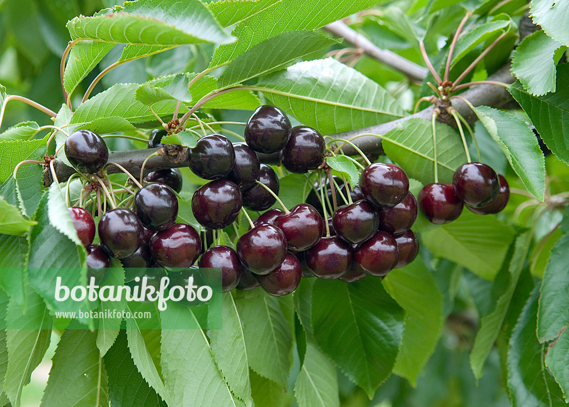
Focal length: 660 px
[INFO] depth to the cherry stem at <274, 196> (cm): 33
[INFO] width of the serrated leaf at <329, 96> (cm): 4
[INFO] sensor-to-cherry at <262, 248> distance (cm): 29
